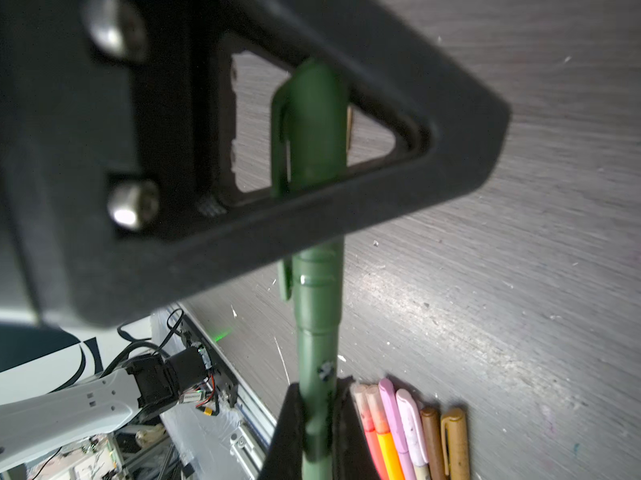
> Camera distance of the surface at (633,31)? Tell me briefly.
The surface at (633,31) is at a depth of 11.9cm.
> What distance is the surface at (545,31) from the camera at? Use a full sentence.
From where the picture was taken, the surface at (545,31) is about 13.6cm away.
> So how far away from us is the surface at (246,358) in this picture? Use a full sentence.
From the viewpoint of this photo, the surface at (246,358) is 41.5cm away.
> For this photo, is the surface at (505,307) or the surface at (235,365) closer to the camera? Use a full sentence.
Comparing the surface at (505,307) and the surface at (235,365), the smaller distance from the camera belongs to the surface at (505,307).
